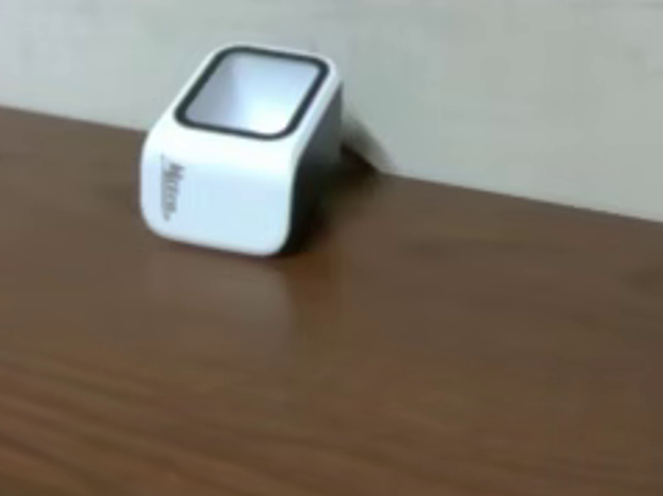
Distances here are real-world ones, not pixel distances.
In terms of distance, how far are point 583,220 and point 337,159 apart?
16.5 cm

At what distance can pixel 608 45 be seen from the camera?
1.814 feet

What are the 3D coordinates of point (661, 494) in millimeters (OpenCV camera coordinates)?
(133, 100, 343)

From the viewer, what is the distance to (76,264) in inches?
20.32

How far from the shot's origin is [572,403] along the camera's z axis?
15.80 inches

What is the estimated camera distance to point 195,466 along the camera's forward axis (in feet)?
1.204

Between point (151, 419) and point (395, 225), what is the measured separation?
0.226 m

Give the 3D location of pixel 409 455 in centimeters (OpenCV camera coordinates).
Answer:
(3.3, 8.6, 36.9)

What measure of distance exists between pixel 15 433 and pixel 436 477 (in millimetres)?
169

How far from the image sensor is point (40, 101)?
2.375 ft

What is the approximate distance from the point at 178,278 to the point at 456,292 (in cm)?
14.7

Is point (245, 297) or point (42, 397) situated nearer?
point (42, 397)

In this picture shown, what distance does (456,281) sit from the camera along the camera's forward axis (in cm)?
50.6

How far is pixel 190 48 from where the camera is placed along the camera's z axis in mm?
662

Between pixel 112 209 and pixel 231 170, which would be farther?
pixel 112 209

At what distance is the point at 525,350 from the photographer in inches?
17.35

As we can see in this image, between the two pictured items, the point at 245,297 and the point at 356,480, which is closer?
the point at 356,480

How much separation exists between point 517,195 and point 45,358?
32.3 centimetres

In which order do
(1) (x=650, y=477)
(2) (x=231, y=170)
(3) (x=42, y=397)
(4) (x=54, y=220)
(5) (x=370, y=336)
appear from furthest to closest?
(4) (x=54, y=220) → (2) (x=231, y=170) → (5) (x=370, y=336) → (3) (x=42, y=397) → (1) (x=650, y=477)

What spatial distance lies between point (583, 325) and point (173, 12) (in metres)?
0.363

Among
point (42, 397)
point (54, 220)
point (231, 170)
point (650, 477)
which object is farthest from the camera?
point (54, 220)

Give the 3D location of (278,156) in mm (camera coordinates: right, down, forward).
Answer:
(-25, -48, 503)

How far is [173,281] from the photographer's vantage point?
19.75 inches
